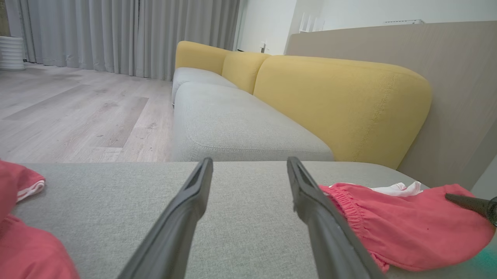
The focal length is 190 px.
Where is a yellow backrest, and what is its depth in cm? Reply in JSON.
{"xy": [359, 102], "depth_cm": 68.8}
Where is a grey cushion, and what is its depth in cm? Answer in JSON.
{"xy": [230, 129], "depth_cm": 61.4}
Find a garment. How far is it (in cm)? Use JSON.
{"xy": [409, 235], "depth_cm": 20.1}
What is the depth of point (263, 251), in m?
0.20
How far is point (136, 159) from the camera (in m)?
0.95
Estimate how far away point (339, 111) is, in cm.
76.3
